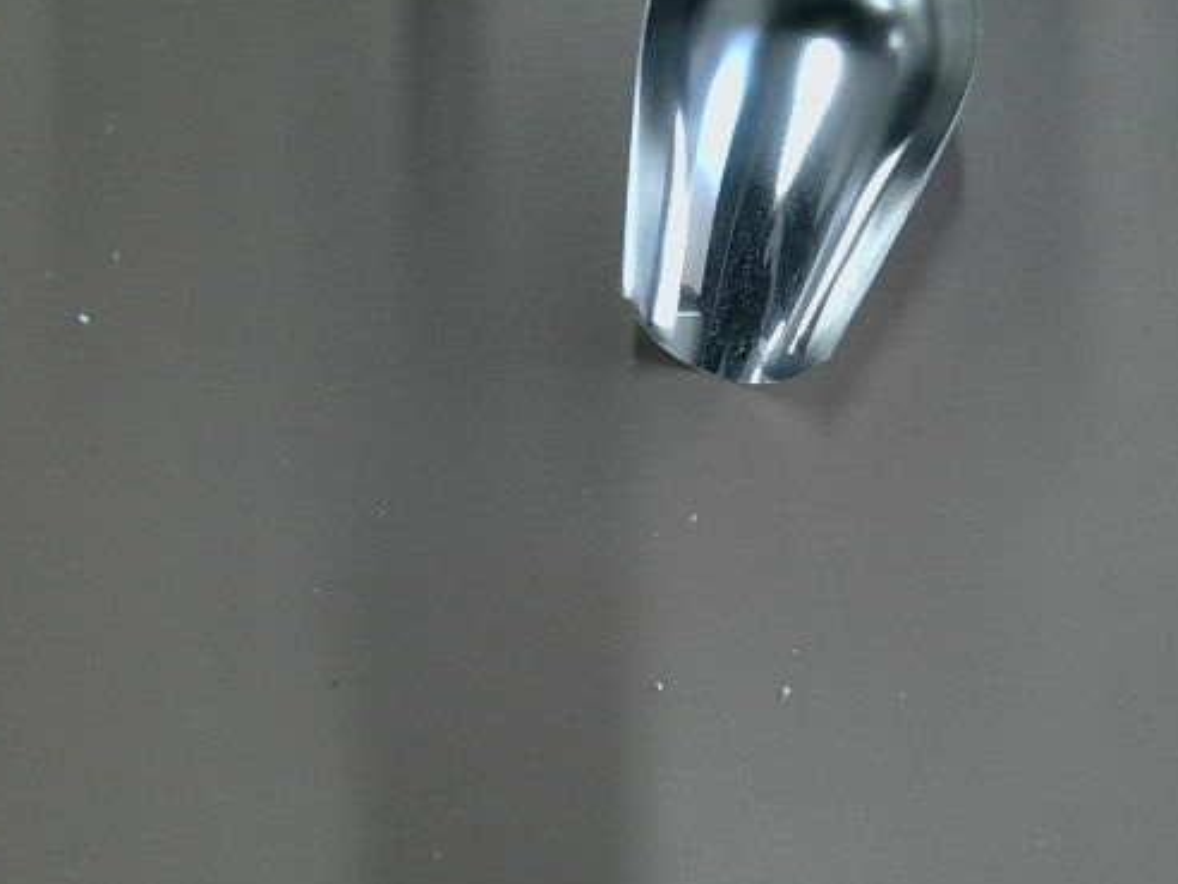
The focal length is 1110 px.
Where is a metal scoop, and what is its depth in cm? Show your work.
Position in the image: (793, 149)
Edge pixels: (628, 148), (934, 169)
Size in the image = sqrt((934 - 628)**2 + (169 - 148)**2) = 307 px
Physical size ~ 9.2 cm
Distance from the camera = focal length * physical size / size in the image = 1110 * 9.2 / 307 = 33.3 cm
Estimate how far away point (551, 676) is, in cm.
35.9
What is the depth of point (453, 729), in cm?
36.0
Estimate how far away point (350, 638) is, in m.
0.362
